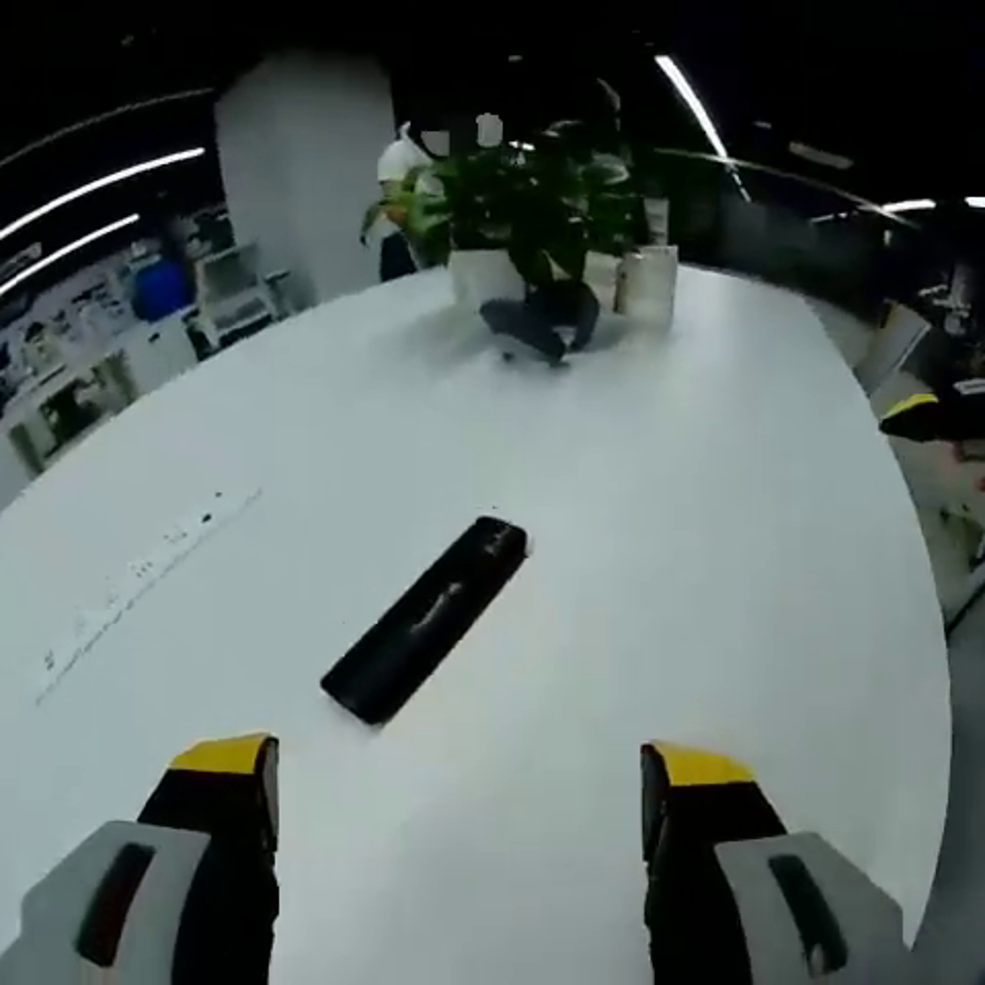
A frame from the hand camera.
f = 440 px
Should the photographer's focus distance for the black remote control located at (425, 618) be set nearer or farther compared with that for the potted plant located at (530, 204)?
Nearer

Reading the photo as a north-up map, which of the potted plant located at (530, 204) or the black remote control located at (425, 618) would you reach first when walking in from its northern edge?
The potted plant

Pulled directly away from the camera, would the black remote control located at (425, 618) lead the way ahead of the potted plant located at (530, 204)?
No

